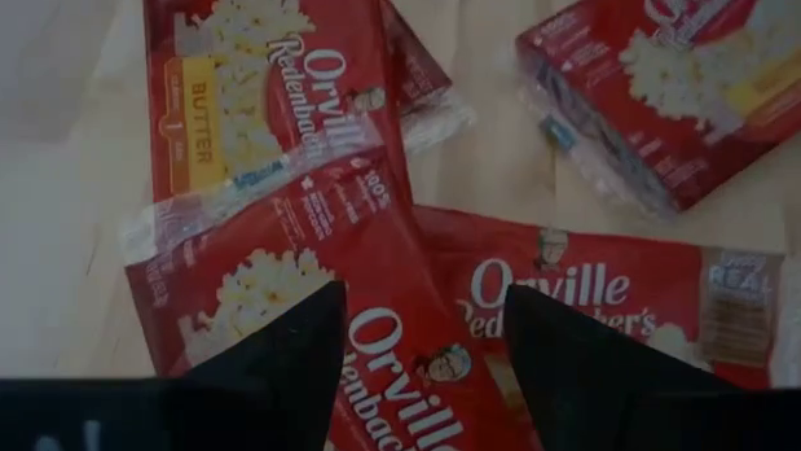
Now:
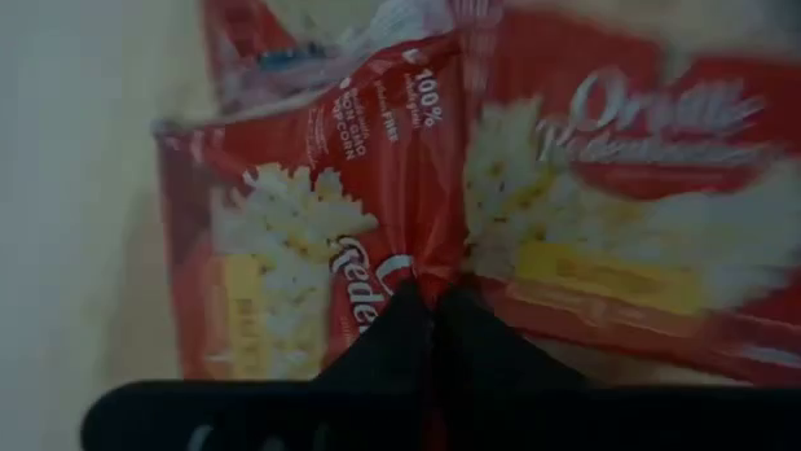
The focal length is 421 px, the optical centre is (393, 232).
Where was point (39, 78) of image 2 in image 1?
[5, 288]
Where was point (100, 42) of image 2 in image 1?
[66, 253]
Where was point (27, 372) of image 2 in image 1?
out of view
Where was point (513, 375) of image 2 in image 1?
on the gripper
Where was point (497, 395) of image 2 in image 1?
on the gripper
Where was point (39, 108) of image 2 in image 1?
out of view
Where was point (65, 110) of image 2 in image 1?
[23, 317]
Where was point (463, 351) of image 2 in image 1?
on the gripper
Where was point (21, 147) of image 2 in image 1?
out of view
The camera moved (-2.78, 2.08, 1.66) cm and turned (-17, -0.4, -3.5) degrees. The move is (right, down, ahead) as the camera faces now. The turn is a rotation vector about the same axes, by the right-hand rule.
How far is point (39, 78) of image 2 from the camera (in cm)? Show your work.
Match in image 1: (5, 288)
Lens distortion: small
Without the rotation = (5, 288) rotated by (17, 0.4, 3.5) degrees = (6, 138)
Disparity in y = 138 - 78 = 60 px
Pixels from centre = 138 - 232 = -94 px
Depth = (focal length · move down - pixels from centre · move ahead) / disparity = (421 · 2.08 - (-94) · 1.66) / 60 = (875.68 - (-156.04)) / 60 = 1031.72 / 60 = 17.2 cm
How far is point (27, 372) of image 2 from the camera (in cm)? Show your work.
Match in image 1: out of view, so can't triangulate
Depth ≈ 15.9 cm
